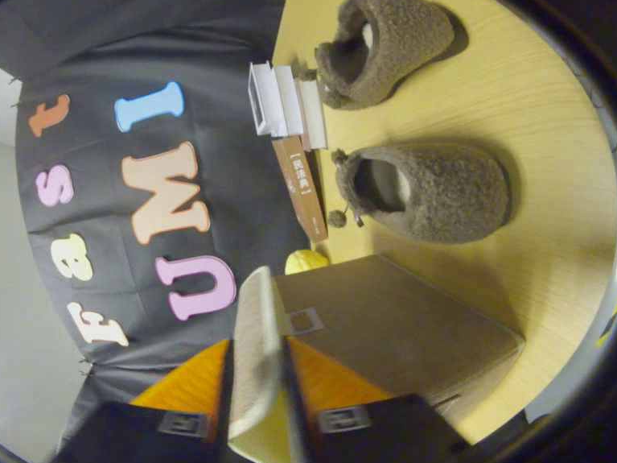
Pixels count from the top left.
Query: Find which of pixel <258, 113> and the storage box @ <405, 327> lies farther from the camera. Use a full sentence.
Result: Between pixel <258, 113> and the storage box @ <405, 327>, the greater distance from the camera belongs to pixel <258, 113>.
Query: How far apart, point to point, are the storage box @ <405, 327> and pixel <258, 72>? No need to be exact. Use a full sentence.
Result: The Euclidean distance from the storage box @ <405, 327> to pixel <258, 72> measures 578 mm.
Query: Pixel <425, 73>: less than 420 mm from camera? Reply YES or NO.
Result: YES
Query: What's the distance from my viewpoint to pixel <258, 72>? No need to be exact. Use a full sentence.
Result: Relative to the camera, pixel <258, 72> sits at a depth of 463 mm.
Query: Which is farther from the spot the photo was taken from, pixel <162, 59> or pixel <355, 105>? Use a full sentence.
Result: Out of pixel <162, 59> and pixel <355, 105>, the one further from the camera is pixel <162, 59>.
Query: i need the depth for pixel <256, 112>
No need to be exact. Use a full sentence.
Result: Pixel <256, 112> sits 614 mm from the camera.
Query: What depth does the camera see pixel <118, 288> at? No need to be exact. Use a full sentence.
Result: Pixel <118, 288> has a depth from the camera of 850 mm.
Query: What's the straight distance from pixel <258, 113> over to pixel <425, 73>? No need to be exact. Use a full sentence.
Result: The direct distance between pixel <258, 113> and pixel <425, 73> works out to 466 mm.
